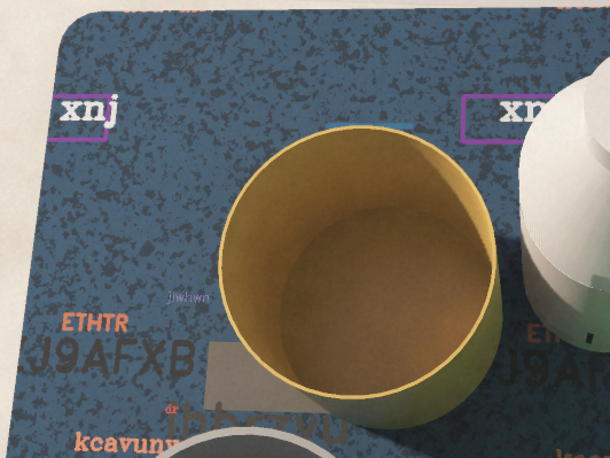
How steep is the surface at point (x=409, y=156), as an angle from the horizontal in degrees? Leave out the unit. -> 90
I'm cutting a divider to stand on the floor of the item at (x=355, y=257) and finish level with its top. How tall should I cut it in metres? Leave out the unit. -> 0.091
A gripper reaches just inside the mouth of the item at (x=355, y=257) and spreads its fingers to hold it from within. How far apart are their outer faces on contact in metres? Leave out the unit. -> 0.084
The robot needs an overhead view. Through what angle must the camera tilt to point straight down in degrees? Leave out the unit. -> 18
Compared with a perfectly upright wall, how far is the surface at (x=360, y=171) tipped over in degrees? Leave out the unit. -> 0
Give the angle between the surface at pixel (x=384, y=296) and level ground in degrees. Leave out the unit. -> 0
